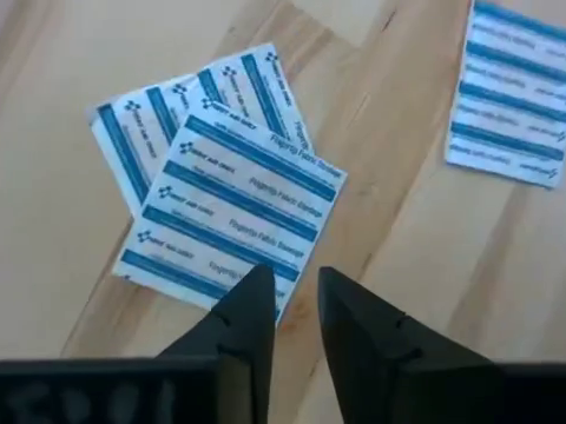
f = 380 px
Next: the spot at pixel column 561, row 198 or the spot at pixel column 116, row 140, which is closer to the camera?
Should be the spot at pixel column 116, row 140.
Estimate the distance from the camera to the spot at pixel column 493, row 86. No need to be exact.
It's about 0.16 m away.
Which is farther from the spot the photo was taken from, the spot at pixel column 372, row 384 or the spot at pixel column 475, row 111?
The spot at pixel column 475, row 111 lies farther out.
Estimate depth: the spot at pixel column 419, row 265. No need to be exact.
Depth: 0.15 m.
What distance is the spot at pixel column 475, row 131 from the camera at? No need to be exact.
The camera is 0.16 m from the spot at pixel column 475, row 131.
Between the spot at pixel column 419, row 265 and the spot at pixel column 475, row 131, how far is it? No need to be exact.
Around 0.06 m.
